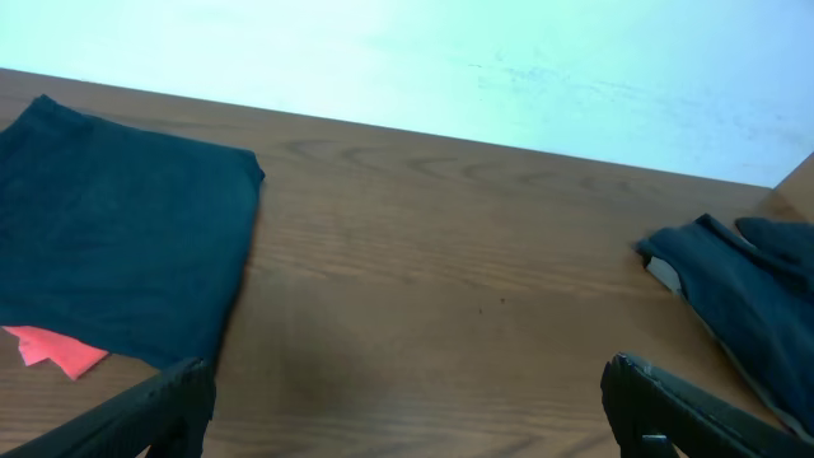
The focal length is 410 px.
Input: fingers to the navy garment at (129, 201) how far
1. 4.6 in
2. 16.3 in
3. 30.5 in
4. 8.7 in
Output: 2. 16.3 in
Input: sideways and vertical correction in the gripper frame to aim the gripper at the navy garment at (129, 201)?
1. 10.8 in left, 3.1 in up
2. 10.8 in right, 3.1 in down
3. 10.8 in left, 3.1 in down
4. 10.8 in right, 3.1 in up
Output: 3. 10.8 in left, 3.1 in down
